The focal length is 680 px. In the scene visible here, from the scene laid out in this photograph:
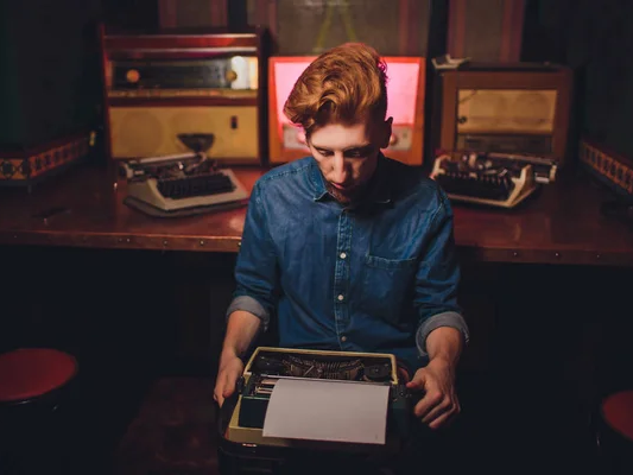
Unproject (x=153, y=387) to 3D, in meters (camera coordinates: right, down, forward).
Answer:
(-0.80, 0.74, 3.35)

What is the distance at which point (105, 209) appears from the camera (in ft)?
8.66

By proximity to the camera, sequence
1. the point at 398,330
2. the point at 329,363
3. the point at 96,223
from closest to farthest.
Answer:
the point at 329,363
the point at 398,330
the point at 96,223

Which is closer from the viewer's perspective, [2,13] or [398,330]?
[398,330]

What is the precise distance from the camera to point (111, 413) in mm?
3124

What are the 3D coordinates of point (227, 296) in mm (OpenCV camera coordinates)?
(-420, 277, 3209)

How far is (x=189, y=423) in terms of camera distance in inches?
121

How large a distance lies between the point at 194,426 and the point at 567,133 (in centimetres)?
216

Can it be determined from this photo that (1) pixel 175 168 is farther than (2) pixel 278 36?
No

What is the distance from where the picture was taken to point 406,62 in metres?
3.20

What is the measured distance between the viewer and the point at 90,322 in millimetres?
3192

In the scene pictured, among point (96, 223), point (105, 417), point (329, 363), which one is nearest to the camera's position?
point (329, 363)

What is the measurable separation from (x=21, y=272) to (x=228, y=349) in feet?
5.12

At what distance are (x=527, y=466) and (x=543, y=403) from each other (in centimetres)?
43

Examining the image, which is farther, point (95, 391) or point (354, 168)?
point (95, 391)

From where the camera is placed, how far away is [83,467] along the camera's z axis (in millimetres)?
2726

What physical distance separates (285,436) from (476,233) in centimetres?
124

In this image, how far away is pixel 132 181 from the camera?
273cm

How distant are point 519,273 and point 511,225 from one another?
624 mm

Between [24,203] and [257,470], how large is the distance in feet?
5.63

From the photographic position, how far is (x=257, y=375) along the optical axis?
5.16ft

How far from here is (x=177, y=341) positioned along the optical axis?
10.9 feet

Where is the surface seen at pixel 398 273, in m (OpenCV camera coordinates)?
(0.24, 0.10, 1.97)
